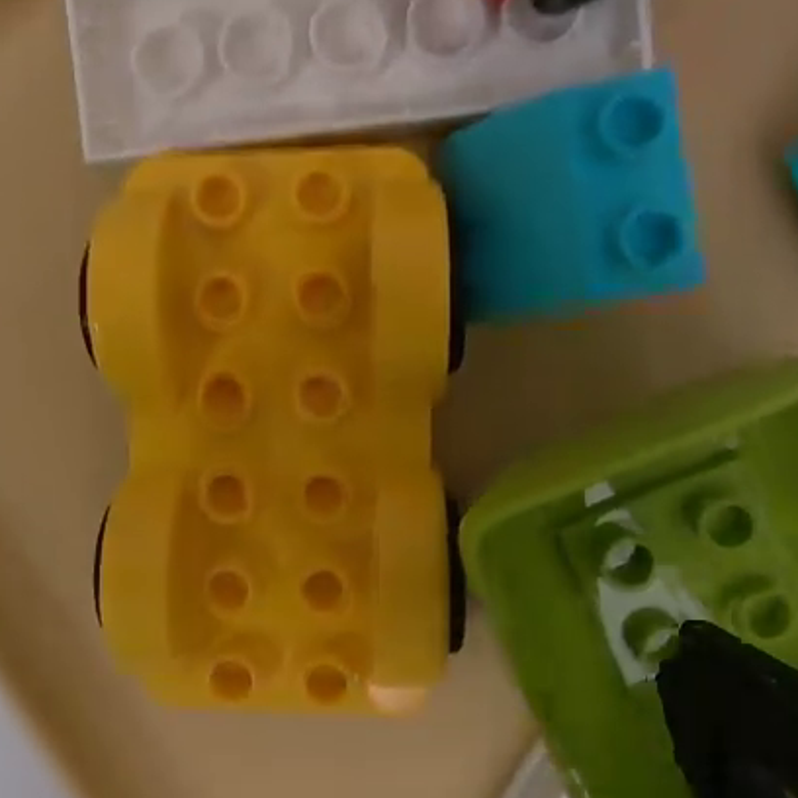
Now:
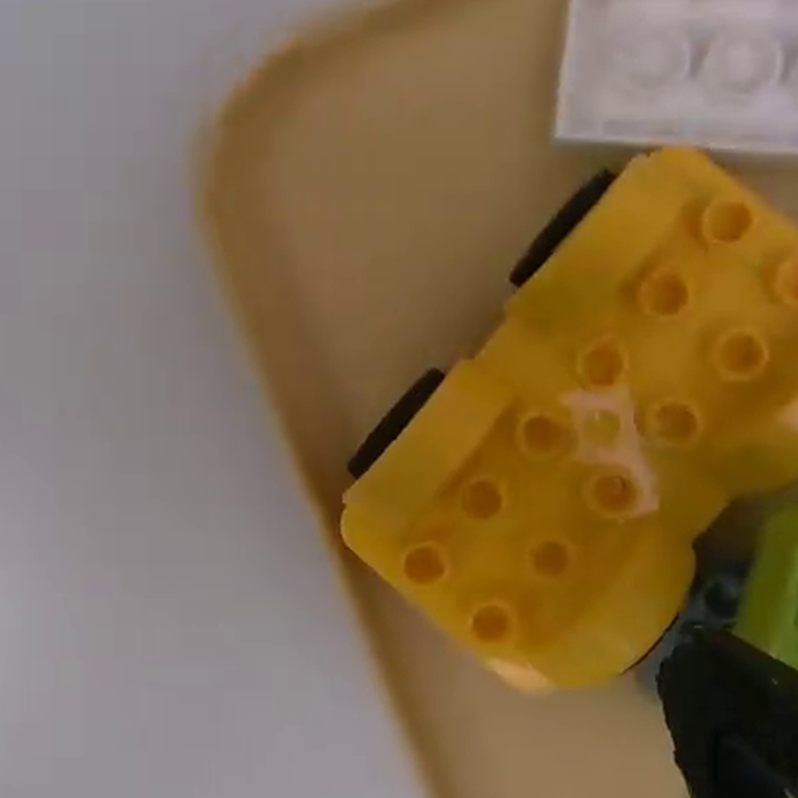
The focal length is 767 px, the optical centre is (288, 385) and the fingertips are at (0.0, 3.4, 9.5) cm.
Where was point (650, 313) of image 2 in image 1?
[221, 323]
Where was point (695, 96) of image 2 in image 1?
[229, 88]
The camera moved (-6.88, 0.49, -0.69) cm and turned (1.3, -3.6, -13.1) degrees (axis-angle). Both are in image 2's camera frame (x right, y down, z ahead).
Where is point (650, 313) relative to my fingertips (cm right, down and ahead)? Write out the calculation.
In image 1: (221, 323)
Lens distortion: small
With the camera's turn undone = (221, 323) rotated by (-1.3, 3.6, 13.1) degrees = (283, 332)
Parallax in x = 283 - 650 = -367 px
Pixels from centre = 283 - 288 = -5 px
Depth = (focal length × move right - pixels from centre × move ahead) / parallax = (767 × (-6.88) - (-5) × (-0.69)) / (-367) = (-5276.96 - 3.45) / (-367) = -5280.41 / (-367) = 14.4 cm
Right of the camera = (x - centre x) × depth / focal length = (650 - 288) × 14.4 / 767 = 6.8 cm
Down from the camera = (y - centre y) × depth / focal length = (313 - 385) × 14.4 / 767 = -1.4 cm
Offset = (right, down, depth) - fingertips = (6.8, -1.4, 14.4) - (0.0, 3.4, 9.5) = (6.8, -4.8, 4.9) cm
Would the fingertips close on that exact spot? no
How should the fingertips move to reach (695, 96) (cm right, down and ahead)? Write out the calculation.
In image 1: (229, 88)
Lens distortion: small
With the camera's turn undone = (229, 88) rotated by (-1.3, 3.6, 13.1) degrees = (343, 108)
Parallax in x = 343 - 695 = -352 px
Pixels from centre = 343 - 288 = 55 px
Depth = (focal length × move right - pixels from centre × move ahead) / parallax = (767 × (-6.88) - 55 × (-0.69)) / (-352) = (-5276.96 - (-37.95)) / (-352) = -5239.01 / (-352) = 14.9 cm
Right of the camera = (x - centre x) × depth / focal length = (695 - 288) × 14.9 / 767 = 7.9 cm
Down from the camera = (y - centre y) × depth / focal length = (96 - 385) × 14.9 / 767 = -5.6 cm
Offset = (right, down, depth) - fingertips = (7.9, -5.6, 14.9) - (0.0, 3.4, 9.5) = (7.9, -9.0, 5.4) cm
Would the fingertips close on that exact spot? no
